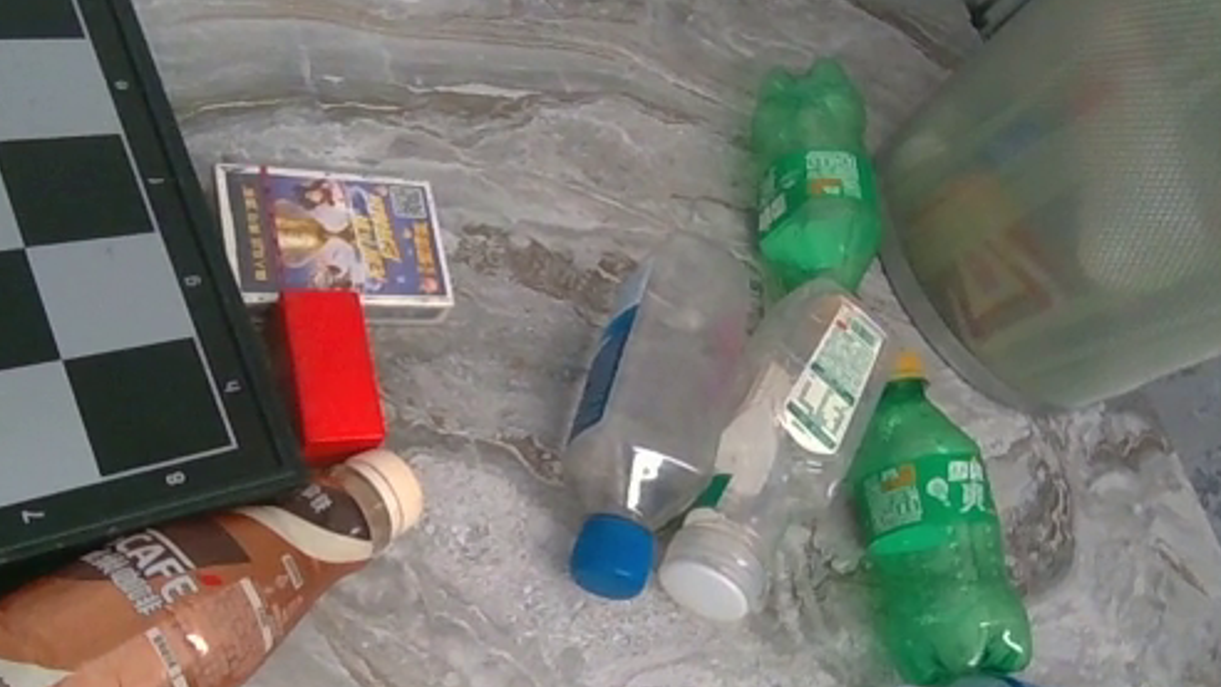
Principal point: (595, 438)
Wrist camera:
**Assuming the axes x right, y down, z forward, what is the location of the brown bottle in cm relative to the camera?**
(-12.7, 5.6, 25.7)

